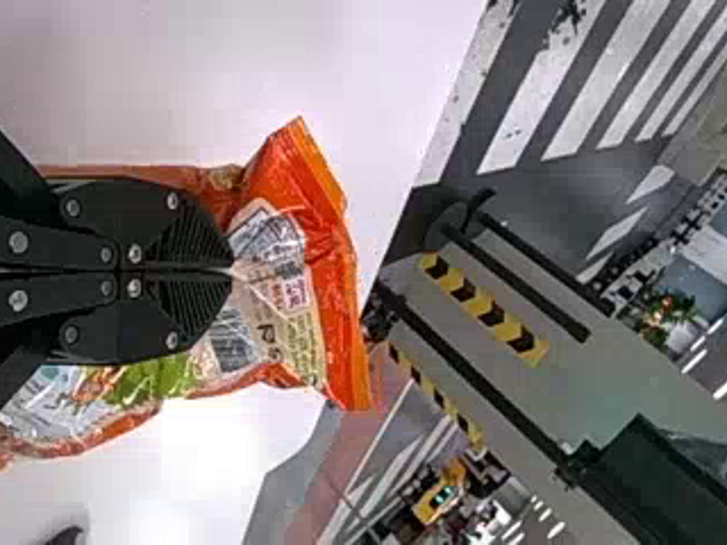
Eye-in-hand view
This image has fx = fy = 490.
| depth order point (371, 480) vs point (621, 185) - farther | Point (371, 480) |
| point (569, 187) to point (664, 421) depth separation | 152 cm |
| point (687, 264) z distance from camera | 1253 cm |
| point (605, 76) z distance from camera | 272 cm |
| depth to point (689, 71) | 390 cm |
